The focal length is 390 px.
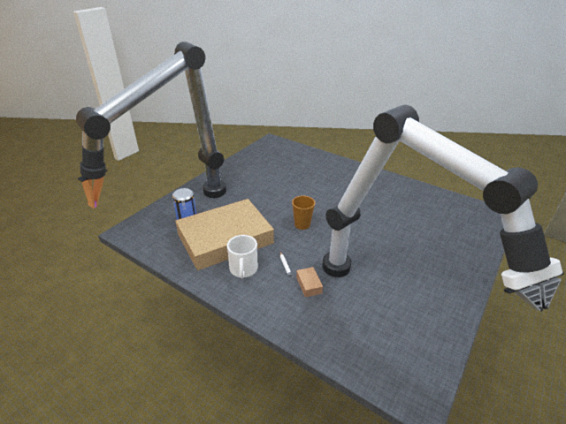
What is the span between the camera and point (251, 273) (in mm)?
1119

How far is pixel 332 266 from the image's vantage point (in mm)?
1107

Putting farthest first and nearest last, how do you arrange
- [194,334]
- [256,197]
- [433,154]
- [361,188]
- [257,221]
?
[194,334] > [256,197] > [257,221] > [361,188] > [433,154]

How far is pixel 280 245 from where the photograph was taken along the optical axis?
1.230 metres

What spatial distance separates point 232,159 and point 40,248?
1.374 m

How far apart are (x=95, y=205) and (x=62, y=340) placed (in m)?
0.927

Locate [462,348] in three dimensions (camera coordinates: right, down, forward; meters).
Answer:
(0.435, 0.331, 0.937)

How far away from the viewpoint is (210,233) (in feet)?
3.873

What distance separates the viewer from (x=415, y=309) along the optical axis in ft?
3.378

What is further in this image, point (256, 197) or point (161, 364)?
point (161, 364)

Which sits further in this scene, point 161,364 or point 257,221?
point 161,364

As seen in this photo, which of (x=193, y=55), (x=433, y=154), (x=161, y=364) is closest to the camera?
(x=433, y=154)

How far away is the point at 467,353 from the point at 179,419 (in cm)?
109.3

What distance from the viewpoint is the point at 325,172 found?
1589 mm

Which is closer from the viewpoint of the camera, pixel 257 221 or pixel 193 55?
pixel 193 55

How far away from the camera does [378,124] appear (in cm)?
78.3

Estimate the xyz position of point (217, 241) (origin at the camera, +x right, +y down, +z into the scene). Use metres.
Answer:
(-0.196, 0.088, 1.152)

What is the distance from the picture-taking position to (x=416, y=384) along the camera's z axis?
33.93 inches

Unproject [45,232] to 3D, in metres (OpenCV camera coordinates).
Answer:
(-1.435, 0.126, 2.341)

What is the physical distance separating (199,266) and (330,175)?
0.694m

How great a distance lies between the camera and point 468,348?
36.88 inches

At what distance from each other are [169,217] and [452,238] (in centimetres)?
95.1

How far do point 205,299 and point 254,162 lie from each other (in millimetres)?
749
